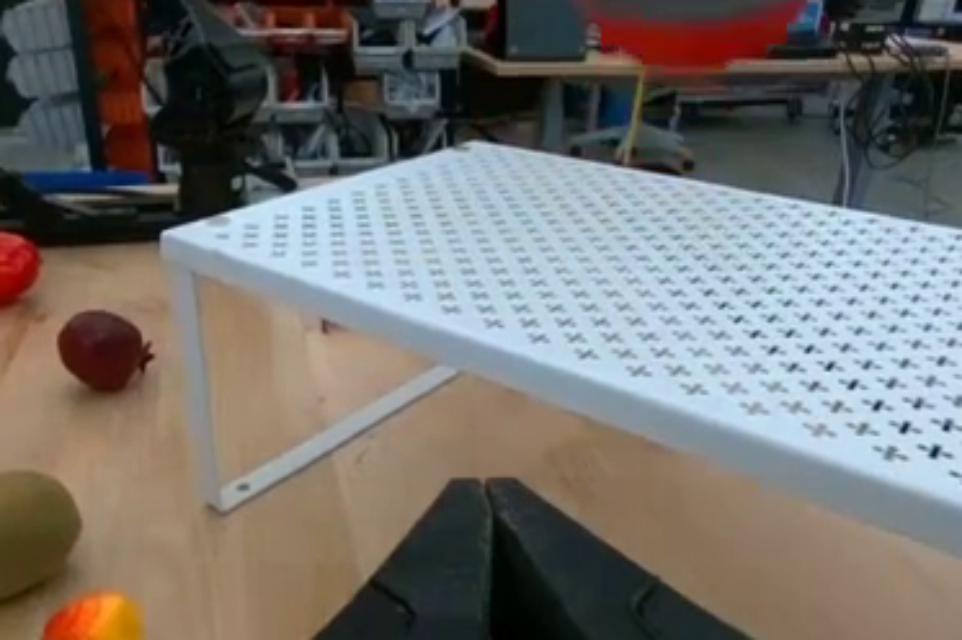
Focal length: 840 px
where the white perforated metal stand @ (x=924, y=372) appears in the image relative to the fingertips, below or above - Above.
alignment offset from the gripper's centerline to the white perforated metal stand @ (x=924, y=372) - 13.2 centimetres to the right; 2.4 centimetres down.
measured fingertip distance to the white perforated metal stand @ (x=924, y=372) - 17.7 centimetres.
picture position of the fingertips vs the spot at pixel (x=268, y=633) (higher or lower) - Higher.
